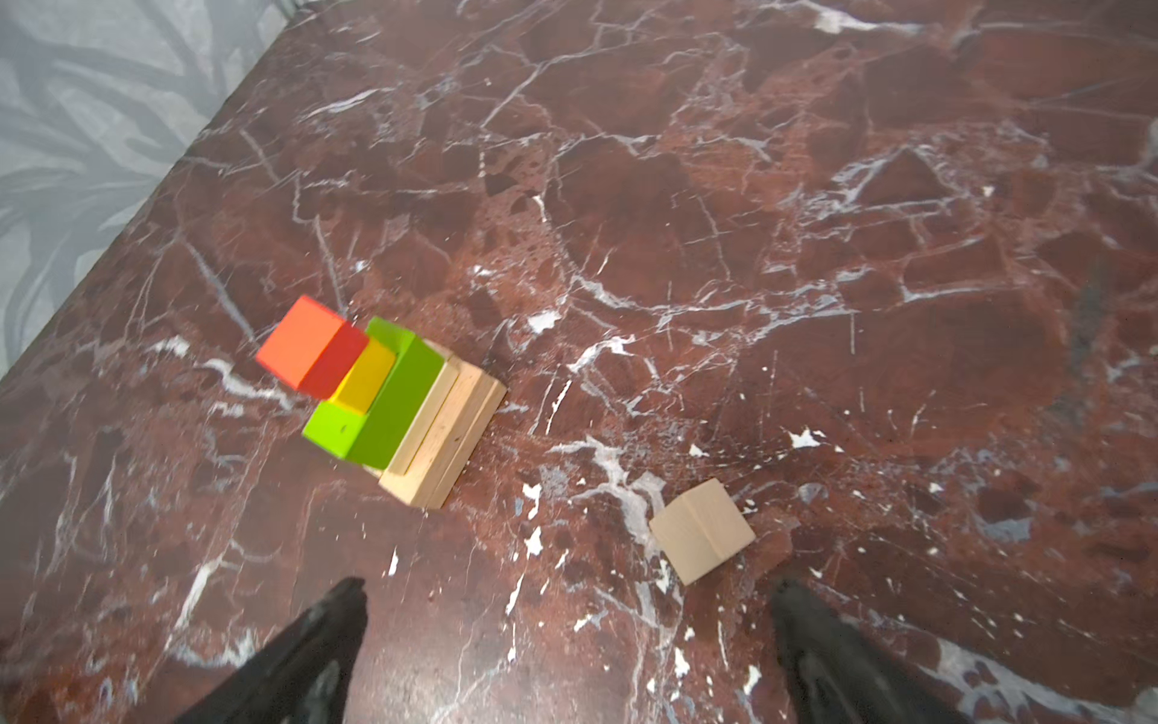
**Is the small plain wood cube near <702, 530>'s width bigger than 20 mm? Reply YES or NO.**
YES

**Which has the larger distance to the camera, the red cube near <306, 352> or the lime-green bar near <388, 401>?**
the lime-green bar

